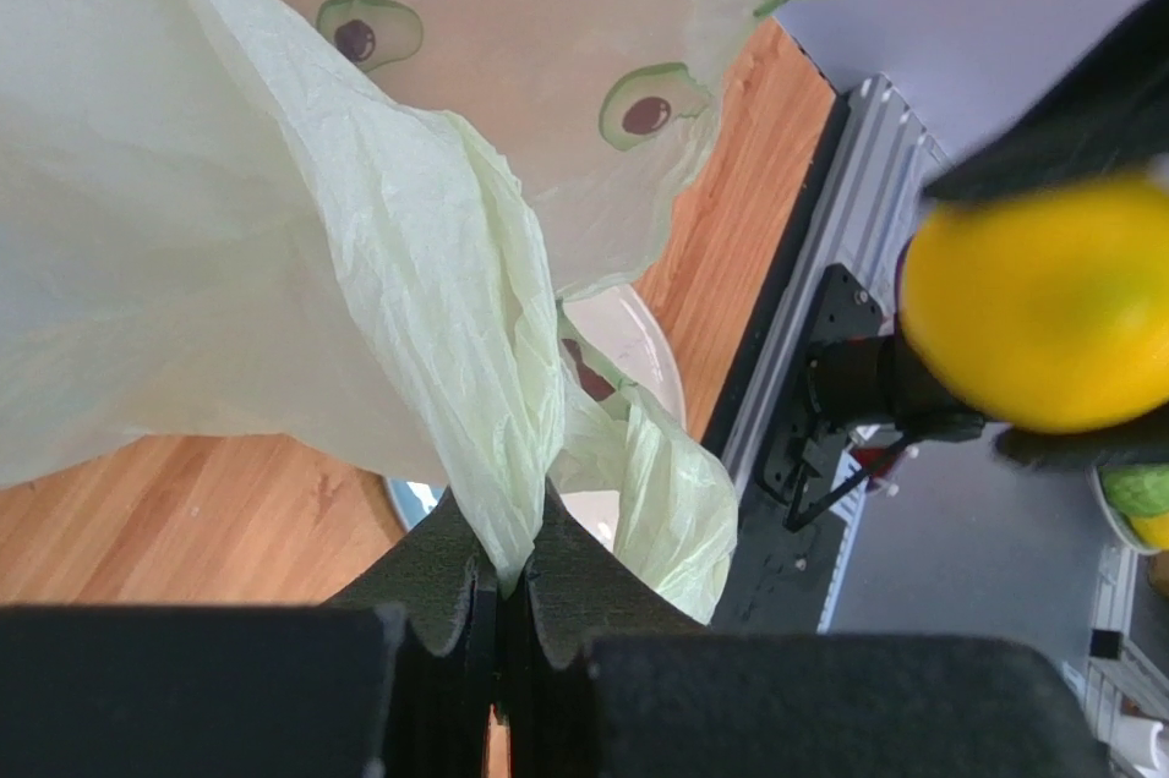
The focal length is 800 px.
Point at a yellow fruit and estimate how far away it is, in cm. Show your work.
Position in the image: (1069, 301)
Edges: (1051, 191), (1093, 428)
Size in pixels = sqrt((1093 - 1051)^2 + (428 - 191)^2) = 241 px
Real size: about 5.4 cm
Depth = focal length * real size / size in pixels = 800 * 5.4 / 241 = 17.9 cm
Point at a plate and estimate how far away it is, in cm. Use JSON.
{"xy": [612, 317], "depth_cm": 48.7}
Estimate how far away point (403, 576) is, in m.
0.087
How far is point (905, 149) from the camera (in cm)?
71.6
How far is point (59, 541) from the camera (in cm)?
32.1
